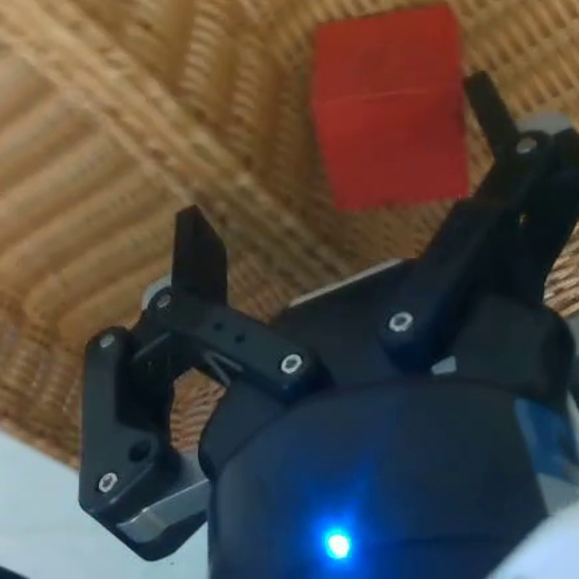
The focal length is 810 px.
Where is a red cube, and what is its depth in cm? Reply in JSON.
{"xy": [391, 104], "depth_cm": 27.0}
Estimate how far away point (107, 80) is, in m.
0.266
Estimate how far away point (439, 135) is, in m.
0.277
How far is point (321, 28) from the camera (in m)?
0.299
